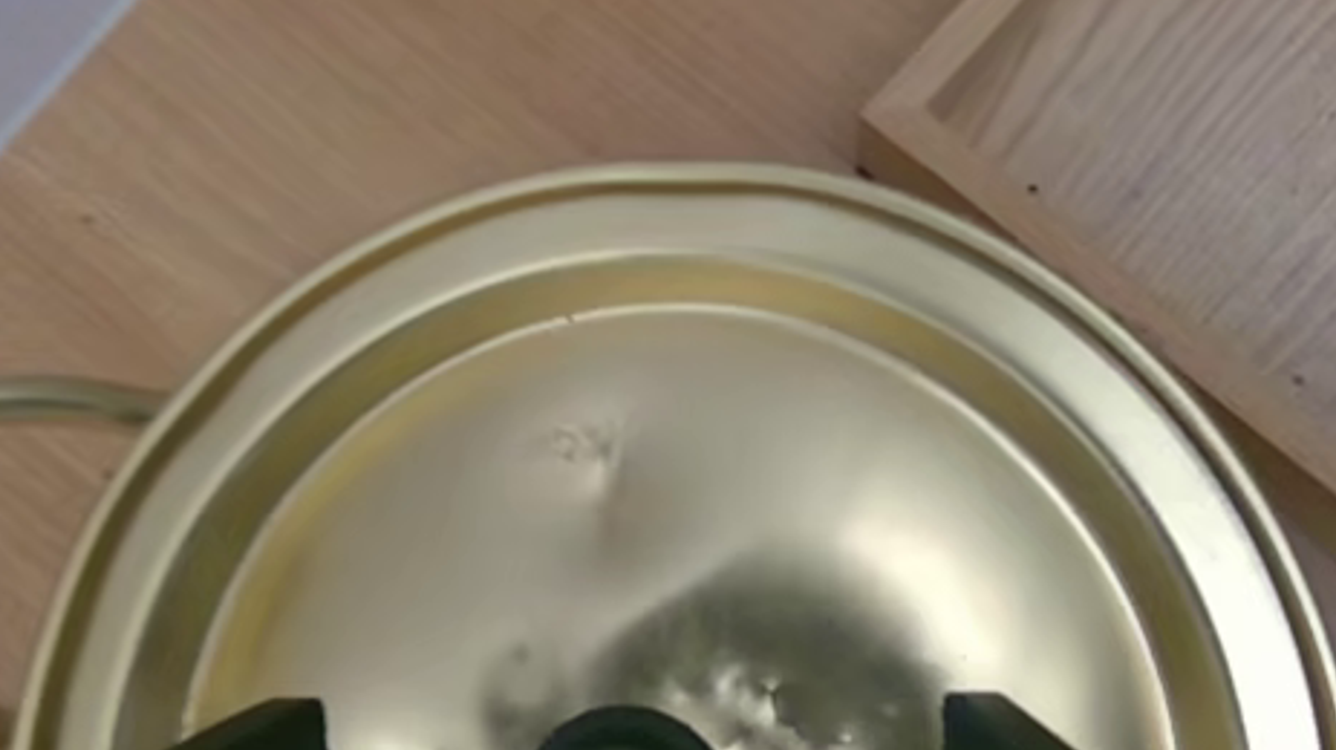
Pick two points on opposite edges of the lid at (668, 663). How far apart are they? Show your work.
Real size ≈ 16.9 cm
Edge pixels: (38, 663), (1331, 663)
Apparent size = 1331 − 38 = 1293 px
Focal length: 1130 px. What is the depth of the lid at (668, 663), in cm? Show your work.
Distance = focal length × real size ÷ apparent size = 1130 × 16.9 ÷ 1293 = 14.8 cm
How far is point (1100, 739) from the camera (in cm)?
14.0
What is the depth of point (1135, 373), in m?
0.144
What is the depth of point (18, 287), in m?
0.241
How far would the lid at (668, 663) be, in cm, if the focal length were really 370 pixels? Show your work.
Distance = focal length × real size ÷ apparent size = 370 × 16.9 ÷ 1293 = 4.8 cm
